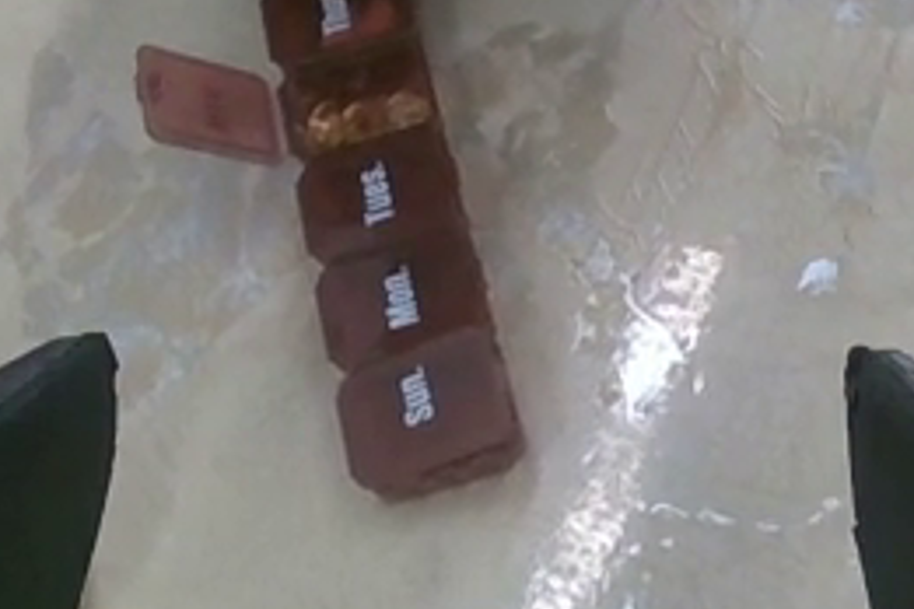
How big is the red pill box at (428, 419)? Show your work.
Actual span ~ 3.8 cm
Edge pixels: (350, 446), (509, 393)
Apparent span = sqrt((509 - 350)**2 + (446 - 393)**2) = 168 px
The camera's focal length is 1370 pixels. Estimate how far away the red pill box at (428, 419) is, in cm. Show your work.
Depth = focal length * actual span / apparent span = 1370 * 3.8 / 168 = 31.0 cm
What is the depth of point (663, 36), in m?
0.372
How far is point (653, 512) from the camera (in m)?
0.314
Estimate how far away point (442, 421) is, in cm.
30.1
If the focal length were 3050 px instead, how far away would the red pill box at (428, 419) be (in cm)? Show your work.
Depth = focal length * actual span / apparent span = 3050 * 3.8 / 168 = 69.0 cm
